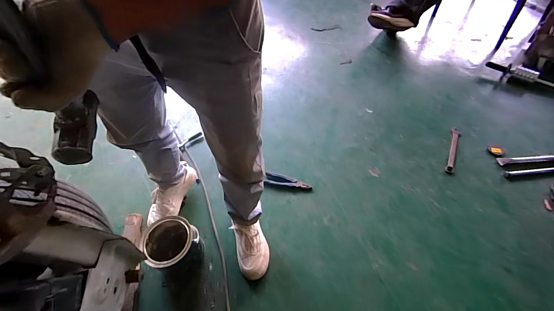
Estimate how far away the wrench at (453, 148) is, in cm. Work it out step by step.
Opposite edges: (456, 128), (448, 174)
Actual span parallel to the image plane: about 19.4 cm
Span in pixels = sqrt((456 - 448)^2 + (174 - 128)^2) = 47 px
Focal length: about 280 px
Distance = focal length * actual span / span in pixels = 280 * 19.4 / 47 = 115.6 cm
